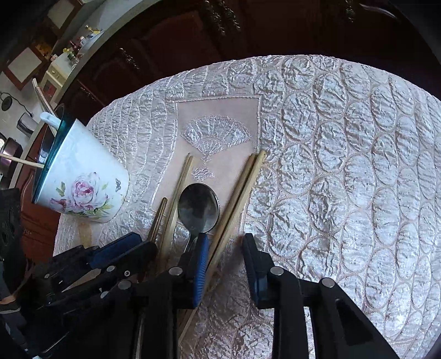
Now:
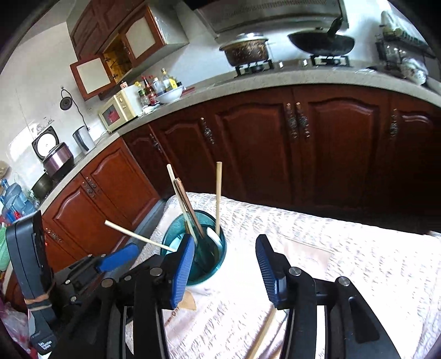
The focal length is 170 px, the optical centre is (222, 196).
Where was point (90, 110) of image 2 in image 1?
[29, 97]
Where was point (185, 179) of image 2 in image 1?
hidden
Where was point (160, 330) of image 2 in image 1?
on the gripper
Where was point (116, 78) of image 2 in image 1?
[46, 56]
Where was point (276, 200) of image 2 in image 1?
hidden
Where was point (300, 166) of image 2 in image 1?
hidden
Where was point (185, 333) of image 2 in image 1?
hidden
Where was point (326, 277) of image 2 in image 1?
[263, 146]
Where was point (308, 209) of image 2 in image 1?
hidden
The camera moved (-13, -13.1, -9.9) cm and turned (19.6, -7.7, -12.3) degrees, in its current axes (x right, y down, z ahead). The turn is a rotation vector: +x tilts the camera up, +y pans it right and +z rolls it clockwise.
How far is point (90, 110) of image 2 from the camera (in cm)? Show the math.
Match in image 1: (29, 97)
Lens distortion: too large to triangulate
Estimated depth ≈ 115.4 cm
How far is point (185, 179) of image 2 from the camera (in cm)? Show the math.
Match in image 1: hidden, so can't triangulate
Estimated depth ≈ 112.7 cm
